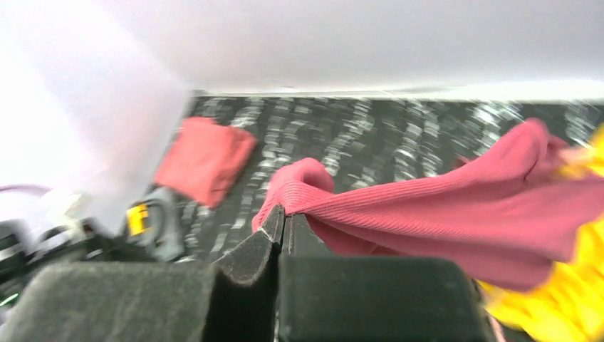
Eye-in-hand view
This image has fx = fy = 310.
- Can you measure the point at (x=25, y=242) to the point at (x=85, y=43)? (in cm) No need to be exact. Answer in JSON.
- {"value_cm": 55}
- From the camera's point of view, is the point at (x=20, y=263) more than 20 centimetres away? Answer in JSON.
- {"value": true}
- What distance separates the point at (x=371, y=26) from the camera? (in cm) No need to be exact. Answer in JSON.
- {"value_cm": 57}
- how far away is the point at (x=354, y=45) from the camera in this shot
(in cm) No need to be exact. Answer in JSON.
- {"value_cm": 62}
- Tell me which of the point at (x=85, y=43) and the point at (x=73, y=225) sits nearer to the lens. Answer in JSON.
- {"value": "point at (x=73, y=225)"}
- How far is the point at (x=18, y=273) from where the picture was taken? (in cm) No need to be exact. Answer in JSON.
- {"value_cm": 44}
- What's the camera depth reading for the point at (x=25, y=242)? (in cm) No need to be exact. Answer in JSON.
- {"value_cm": 43}
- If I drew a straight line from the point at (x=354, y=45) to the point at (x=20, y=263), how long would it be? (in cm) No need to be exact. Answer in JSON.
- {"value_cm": 66}
